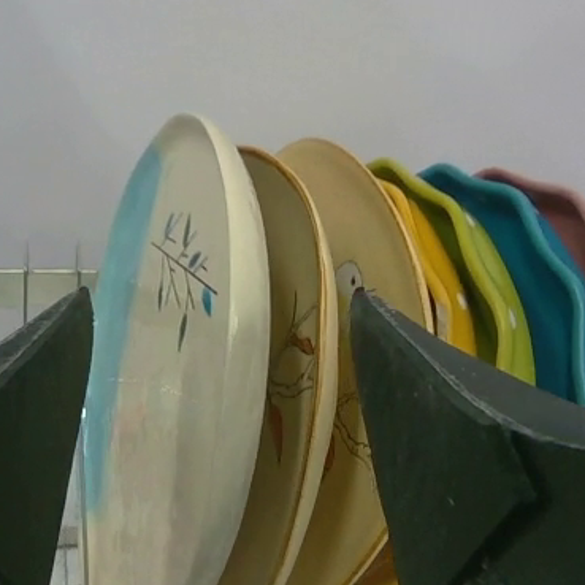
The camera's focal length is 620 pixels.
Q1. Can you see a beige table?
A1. no

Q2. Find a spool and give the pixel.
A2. No spool in view, so I can't say.

